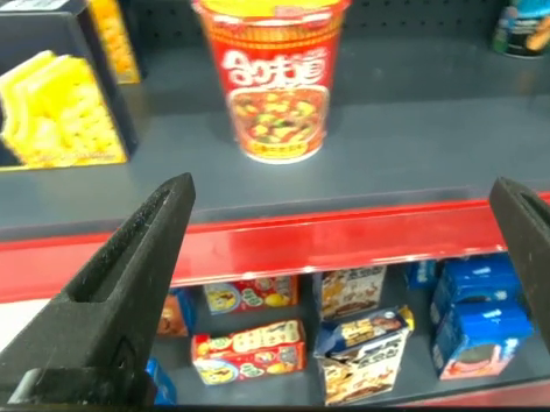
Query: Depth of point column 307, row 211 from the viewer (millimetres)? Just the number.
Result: 245
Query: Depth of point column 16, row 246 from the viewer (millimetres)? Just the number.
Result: 244
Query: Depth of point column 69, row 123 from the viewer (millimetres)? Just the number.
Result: 264
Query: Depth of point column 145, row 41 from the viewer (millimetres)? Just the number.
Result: 441
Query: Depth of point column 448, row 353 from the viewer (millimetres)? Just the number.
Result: 499
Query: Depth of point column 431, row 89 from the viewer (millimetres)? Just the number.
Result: 346
